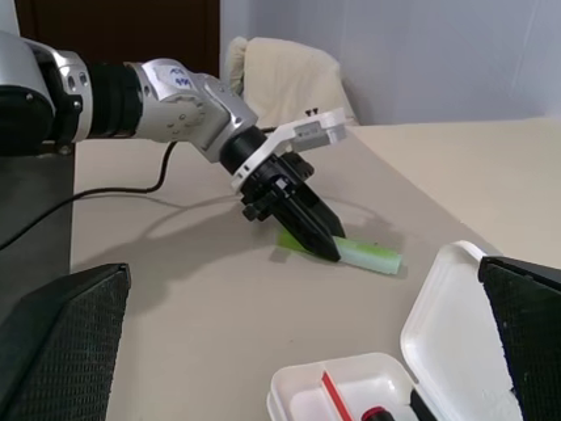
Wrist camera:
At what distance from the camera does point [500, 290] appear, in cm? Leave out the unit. 9.6
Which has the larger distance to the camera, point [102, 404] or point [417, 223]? point [417, 223]
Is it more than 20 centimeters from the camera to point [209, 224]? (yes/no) yes
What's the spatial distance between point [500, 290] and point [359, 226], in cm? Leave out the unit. 41.6
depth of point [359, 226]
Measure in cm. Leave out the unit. 50.9
